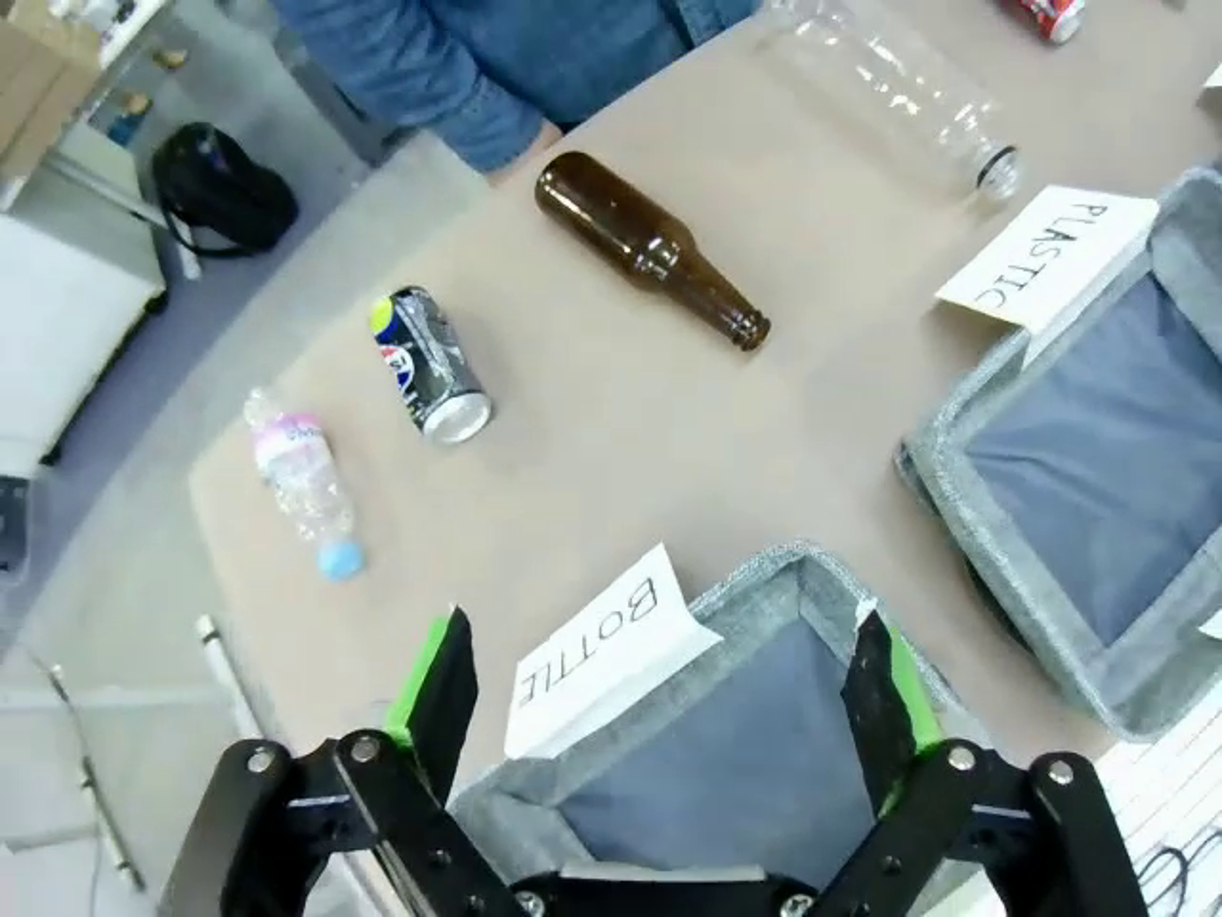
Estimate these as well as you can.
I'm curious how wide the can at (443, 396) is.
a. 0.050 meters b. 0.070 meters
a
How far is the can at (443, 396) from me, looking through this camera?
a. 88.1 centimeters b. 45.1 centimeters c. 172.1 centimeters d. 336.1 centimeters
b
